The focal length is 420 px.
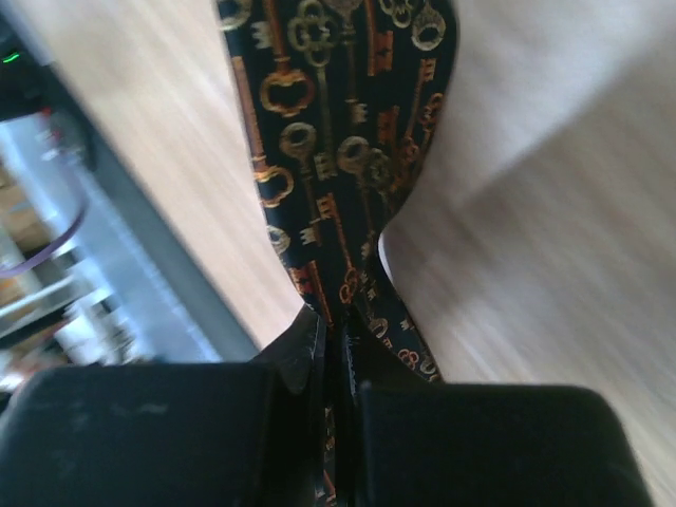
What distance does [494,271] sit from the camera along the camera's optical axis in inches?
5.38

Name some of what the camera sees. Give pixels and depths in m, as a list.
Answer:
- cloth [338,160]: 0.094 m

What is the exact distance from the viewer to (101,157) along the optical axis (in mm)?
360

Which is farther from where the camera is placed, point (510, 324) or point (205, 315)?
point (205, 315)

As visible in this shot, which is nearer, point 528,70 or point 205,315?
point 528,70

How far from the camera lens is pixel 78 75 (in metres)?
0.304

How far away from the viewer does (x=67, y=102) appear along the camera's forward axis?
1.164 ft

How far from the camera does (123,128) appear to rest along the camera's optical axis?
295 millimetres

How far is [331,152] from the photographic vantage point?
9.2 cm

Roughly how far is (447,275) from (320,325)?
0.064 meters

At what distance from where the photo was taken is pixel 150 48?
0.710 feet

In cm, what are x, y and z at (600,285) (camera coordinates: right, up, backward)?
(7.3, -0.9, -11.5)

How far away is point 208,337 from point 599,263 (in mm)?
357

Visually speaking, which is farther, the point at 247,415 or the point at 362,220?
the point at 362,220

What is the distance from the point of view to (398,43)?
0.094 meters

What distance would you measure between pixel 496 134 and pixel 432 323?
84 millimetres

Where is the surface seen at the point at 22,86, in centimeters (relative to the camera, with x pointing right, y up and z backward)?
(-29.0, 15.3, -37.5)

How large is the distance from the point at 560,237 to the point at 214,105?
0.164m
